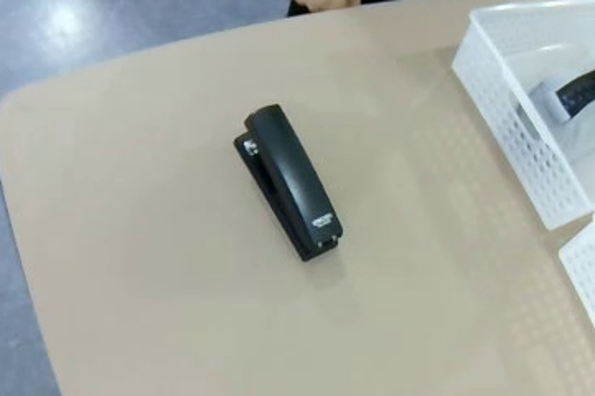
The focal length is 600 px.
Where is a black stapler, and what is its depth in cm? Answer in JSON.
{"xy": [269, 146], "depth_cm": 43.6}
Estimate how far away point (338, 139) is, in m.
0.509
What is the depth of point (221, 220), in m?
0.467
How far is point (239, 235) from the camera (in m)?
0.466
